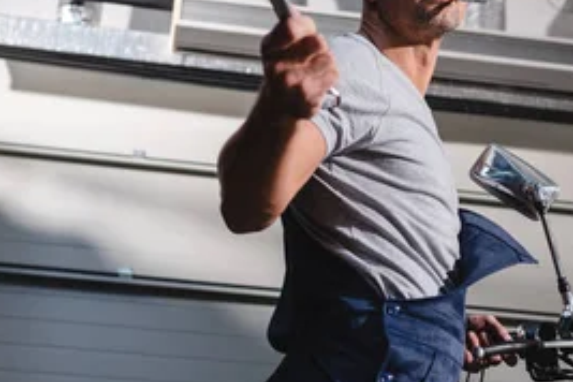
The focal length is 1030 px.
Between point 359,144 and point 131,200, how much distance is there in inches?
124

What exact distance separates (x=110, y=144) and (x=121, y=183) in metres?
0.19

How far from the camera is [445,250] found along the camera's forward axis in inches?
55.0

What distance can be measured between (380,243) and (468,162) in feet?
11.0

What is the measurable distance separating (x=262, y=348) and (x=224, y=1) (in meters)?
1.43

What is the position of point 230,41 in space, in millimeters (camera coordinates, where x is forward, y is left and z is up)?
(4270, 226, 610)

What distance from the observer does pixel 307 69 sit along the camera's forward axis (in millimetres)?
1029

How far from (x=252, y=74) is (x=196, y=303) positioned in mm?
992

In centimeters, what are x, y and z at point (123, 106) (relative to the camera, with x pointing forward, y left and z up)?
(455, 71, 37)

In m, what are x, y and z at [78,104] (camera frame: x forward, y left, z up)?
(4.53, 0.90, 0.37)

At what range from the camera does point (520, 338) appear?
196 cm

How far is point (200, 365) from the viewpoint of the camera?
13.6ft

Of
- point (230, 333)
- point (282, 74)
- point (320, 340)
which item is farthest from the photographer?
point (230, 333)

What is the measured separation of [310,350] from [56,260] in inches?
121

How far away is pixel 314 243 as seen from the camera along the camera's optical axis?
54.0 inches

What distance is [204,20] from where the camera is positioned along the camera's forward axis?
166 inches

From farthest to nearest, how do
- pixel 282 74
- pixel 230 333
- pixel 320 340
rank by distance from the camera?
1. pixel 230 333
2. pixel 320 340
3. pixel 282 74

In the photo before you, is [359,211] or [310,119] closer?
[310,119]

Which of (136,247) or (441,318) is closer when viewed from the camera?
(441,318)

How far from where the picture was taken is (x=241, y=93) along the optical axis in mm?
4588

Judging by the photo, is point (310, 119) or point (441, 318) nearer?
point (310, 119)

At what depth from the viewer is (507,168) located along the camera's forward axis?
1994mm

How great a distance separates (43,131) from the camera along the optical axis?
4459 mm
